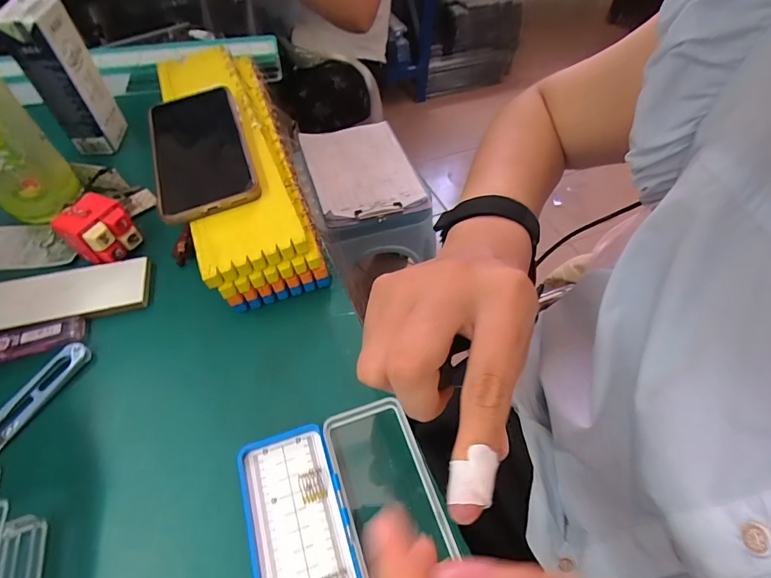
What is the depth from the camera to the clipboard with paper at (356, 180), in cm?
89.1
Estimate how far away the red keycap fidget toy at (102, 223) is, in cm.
35.2
